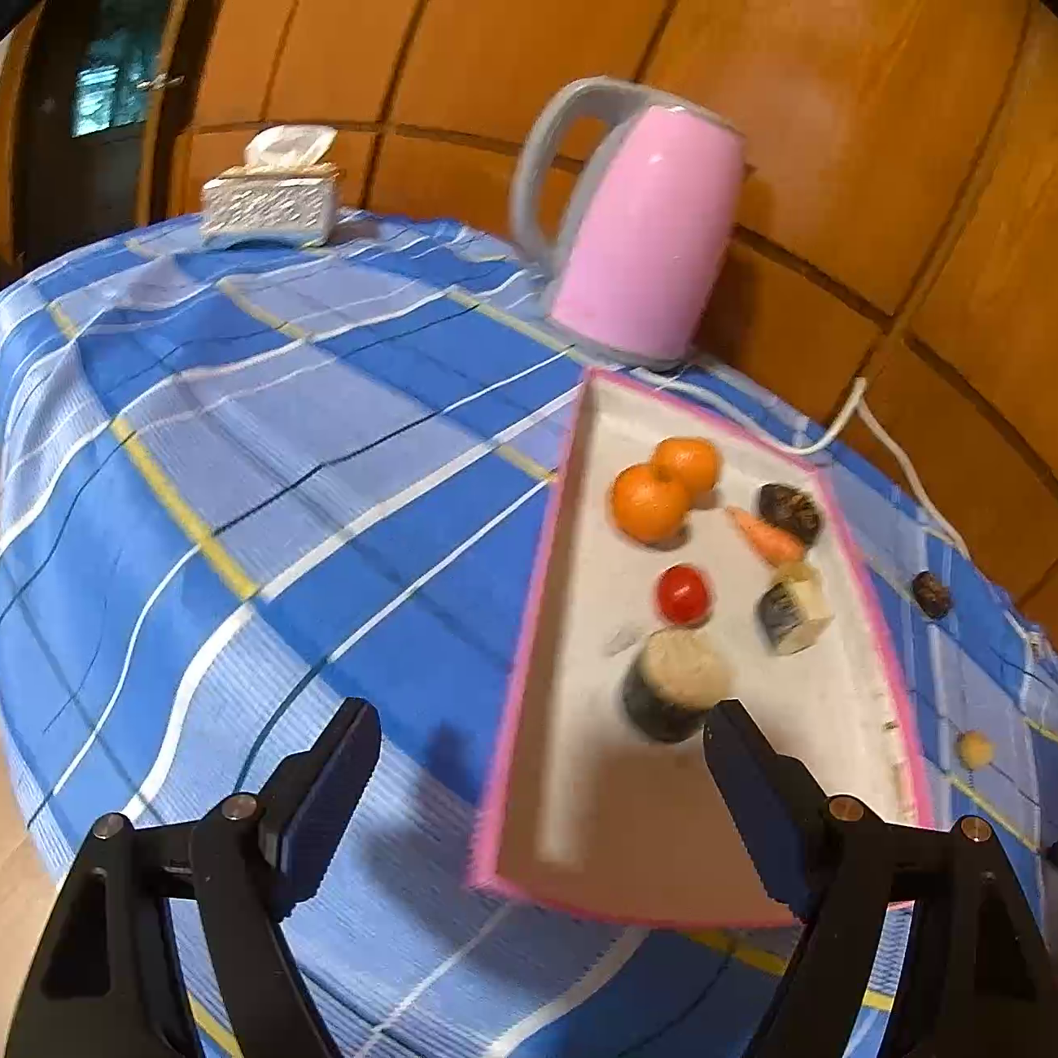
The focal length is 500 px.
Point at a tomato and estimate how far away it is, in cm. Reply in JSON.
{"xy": [683, 593], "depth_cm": 20.3}
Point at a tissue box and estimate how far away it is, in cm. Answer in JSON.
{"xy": [271, 199], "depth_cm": 40.0}
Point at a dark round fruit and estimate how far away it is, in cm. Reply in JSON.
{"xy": [789, 508], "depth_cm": 28.5}
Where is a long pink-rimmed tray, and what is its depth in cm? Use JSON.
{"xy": [813, 732], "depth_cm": 20.0}
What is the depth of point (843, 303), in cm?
41.9
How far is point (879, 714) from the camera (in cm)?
20.2
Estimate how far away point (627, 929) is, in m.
0.13
